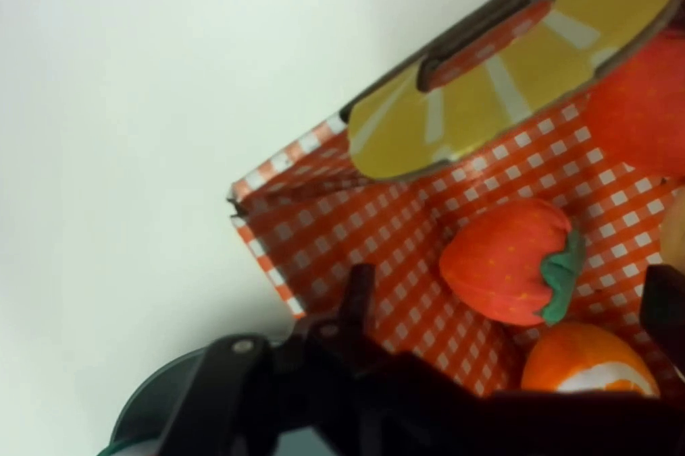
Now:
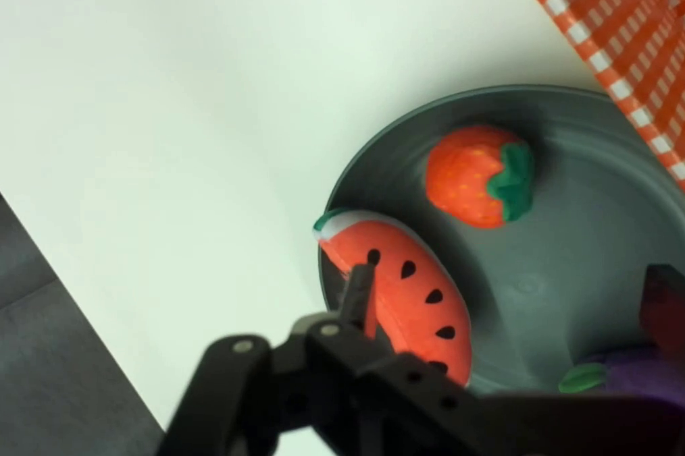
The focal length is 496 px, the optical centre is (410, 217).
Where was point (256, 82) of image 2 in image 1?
[58, 293]
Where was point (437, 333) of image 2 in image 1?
out of view
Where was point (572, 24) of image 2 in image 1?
hidden
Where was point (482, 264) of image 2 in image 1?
out of view
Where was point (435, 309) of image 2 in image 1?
out of view
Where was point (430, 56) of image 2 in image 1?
[222, 285]
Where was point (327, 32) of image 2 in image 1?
[126, 255]
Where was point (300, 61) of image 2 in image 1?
[101, 278]
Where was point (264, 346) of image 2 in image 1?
on the gripper
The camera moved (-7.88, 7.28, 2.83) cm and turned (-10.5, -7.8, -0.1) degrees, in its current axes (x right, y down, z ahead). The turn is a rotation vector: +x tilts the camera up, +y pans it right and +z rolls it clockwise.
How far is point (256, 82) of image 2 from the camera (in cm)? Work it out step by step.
In image 1: (58, 293)
Lens distortion: small
Without the rotation = (58, 293) rotated by (10.5, 7.8, 0.1) degrees = (154, 199)
Parallax in y = 199 - 82 = 117 px
Pixels from centre = 199 - 217 = -18 px
Depth = (focal length * move down - pixels from centre * move ahead) / parallax = (496 * 7.28 - (-18) * 2.83) / 117 = (3610.88 - (-50.94)) / 117 = 3661.82 / 117 = 31.3 cm
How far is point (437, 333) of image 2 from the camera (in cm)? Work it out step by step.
In image 1: out of view, so can't triangulate
Estimated depth: about 27.8 cm
